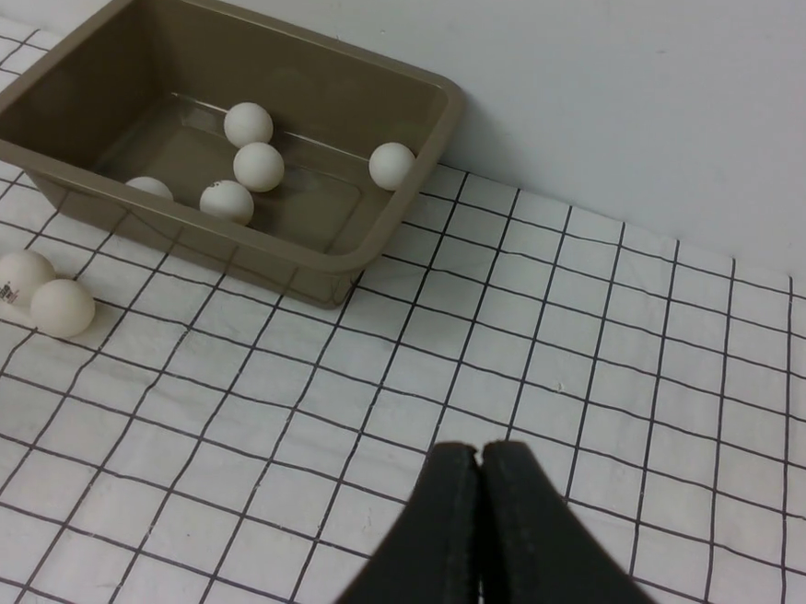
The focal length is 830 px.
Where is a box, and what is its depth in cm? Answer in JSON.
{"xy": [108, 117], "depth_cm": 69.4}
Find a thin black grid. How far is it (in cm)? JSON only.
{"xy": [587, 402], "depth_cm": 60.1}
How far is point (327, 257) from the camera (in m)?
0.55
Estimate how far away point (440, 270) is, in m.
0.66
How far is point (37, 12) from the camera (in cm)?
78.6
